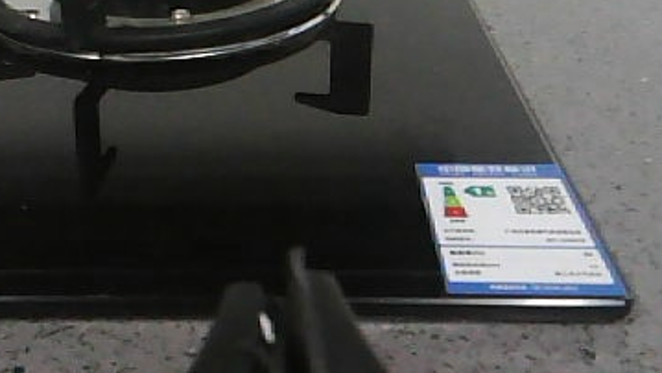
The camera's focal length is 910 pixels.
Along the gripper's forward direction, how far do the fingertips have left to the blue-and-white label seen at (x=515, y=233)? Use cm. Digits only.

13.0

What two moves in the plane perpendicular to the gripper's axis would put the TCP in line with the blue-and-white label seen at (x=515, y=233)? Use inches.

2.6 right / 2.1 down

